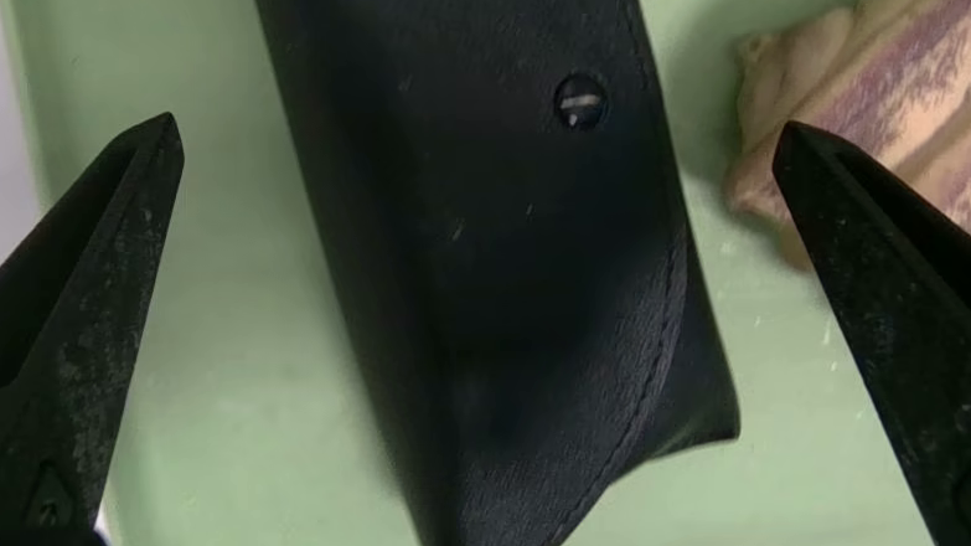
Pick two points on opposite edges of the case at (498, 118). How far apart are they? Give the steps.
True size: about 6.6 cm
Opposite edges: (300, 165), (659, 80)
Size in pixels = sqrt((659 - 300)^2 + (165 - 80)^2) = 369 px
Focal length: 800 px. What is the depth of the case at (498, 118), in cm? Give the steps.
Distance = focal length * true size / size in pixels = 800 * 6.6 / 369 = 14.3 cm
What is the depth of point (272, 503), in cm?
18.6
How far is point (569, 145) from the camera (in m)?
0.139
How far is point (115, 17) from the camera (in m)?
0.170
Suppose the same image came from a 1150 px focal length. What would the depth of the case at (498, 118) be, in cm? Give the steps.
Distance = focal length * true size / size in pixels = 1150 * 6.6 / 369 = 20.6 cm
